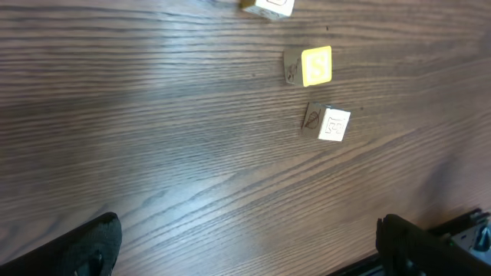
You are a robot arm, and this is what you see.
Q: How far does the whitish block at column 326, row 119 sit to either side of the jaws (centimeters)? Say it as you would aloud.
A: Right: eight centimetres
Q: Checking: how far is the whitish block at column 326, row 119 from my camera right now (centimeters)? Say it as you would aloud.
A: Twenty-three centimetres
